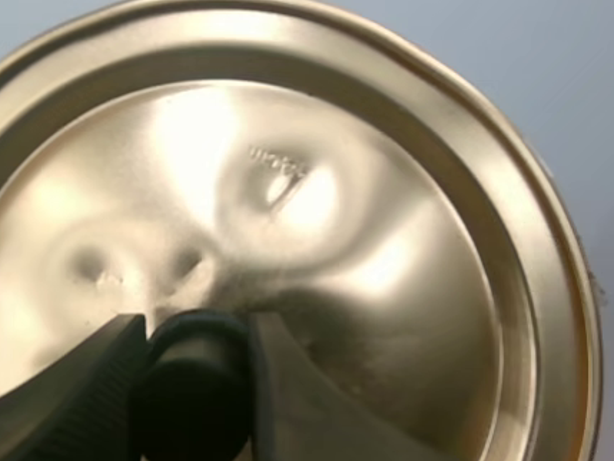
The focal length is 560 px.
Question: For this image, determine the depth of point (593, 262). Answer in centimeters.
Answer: 49 cm

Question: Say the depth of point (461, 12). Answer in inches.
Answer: 14 in

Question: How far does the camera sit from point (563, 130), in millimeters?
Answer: 420 mm

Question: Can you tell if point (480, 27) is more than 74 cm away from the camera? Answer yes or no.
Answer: no

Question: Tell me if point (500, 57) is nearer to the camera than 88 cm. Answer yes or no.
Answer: yes

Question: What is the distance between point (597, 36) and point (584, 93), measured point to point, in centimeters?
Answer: 4 cm

